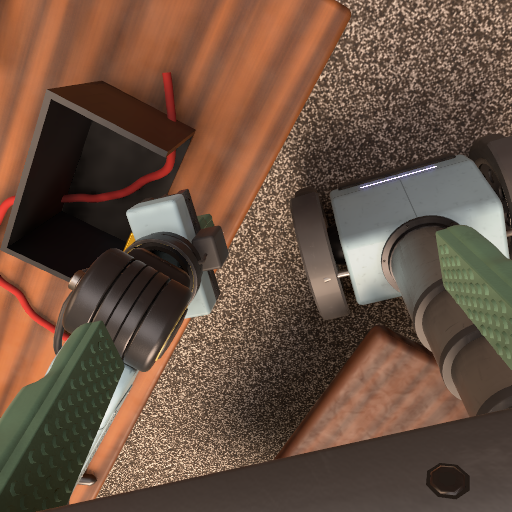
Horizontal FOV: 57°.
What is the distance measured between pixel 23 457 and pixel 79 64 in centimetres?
52.7

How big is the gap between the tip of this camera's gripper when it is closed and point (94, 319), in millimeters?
190

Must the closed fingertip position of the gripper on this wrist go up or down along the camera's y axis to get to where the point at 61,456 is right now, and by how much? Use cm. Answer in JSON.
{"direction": "down", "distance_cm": 3.4}

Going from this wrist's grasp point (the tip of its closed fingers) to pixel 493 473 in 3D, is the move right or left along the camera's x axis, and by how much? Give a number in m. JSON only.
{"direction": "right", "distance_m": 0.022}

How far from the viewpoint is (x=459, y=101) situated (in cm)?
123.5

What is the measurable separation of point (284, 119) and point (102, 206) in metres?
0.254

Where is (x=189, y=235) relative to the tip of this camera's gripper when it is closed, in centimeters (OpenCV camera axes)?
(-6.4, -3.4, 26.3)

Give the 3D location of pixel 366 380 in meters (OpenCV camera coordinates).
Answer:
(0.241, 0.272, 1.017)

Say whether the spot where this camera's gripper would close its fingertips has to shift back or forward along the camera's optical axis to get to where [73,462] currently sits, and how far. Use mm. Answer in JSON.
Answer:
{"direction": "back", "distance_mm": 34}

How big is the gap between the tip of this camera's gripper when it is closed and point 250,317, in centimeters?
142.2

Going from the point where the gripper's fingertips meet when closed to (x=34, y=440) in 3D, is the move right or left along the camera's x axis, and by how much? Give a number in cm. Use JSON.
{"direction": "left", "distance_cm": 5.5}

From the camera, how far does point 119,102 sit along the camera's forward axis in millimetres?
495

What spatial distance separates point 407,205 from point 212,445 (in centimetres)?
125.0

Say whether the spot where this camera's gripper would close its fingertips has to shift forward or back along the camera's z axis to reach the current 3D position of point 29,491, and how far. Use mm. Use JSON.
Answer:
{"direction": "back", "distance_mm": 51}

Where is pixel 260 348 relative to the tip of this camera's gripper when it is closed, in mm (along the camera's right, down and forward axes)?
(11, 304, 1456)

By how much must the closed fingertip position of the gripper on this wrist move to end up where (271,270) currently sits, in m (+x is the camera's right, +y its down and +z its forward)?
(0.045, 0.031, 1.332)

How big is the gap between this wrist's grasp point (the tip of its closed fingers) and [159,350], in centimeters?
17.9

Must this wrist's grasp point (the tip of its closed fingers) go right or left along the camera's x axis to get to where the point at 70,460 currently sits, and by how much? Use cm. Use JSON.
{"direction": "left", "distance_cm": 5.1}

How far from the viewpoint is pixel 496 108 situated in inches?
48.60

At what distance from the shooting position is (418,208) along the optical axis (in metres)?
1.031
